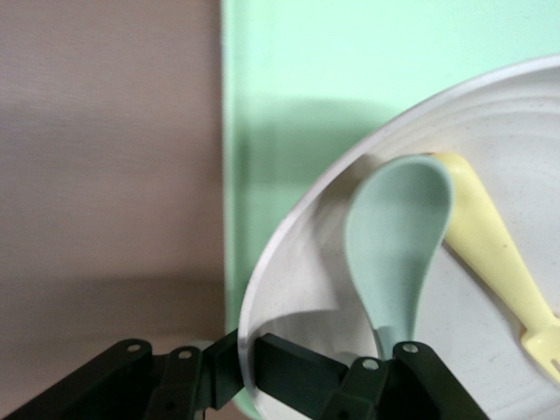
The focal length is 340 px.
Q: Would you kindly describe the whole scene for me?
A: A black gripper is at the rim of a large whitish bowl that holds a grey-green spoon and a yellow fork. The bowl is over a flat, mint-green mat or tray. To the left is a plain brownish surface.
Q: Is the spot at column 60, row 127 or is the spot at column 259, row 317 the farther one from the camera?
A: the spot at column 60, row 127
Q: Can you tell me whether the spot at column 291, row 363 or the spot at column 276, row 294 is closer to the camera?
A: the spot at column 291, row 363
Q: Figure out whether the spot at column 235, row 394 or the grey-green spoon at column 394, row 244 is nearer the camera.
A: the spot at column 235, row 394
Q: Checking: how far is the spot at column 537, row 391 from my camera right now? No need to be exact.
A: approx. 171 mm
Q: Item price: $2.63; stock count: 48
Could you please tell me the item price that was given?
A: The item price given is $2.63.
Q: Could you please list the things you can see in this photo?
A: Bowl, spoon, fork, green mat or tray, black gripper
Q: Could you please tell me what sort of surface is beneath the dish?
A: A flat mint-green mat or tray
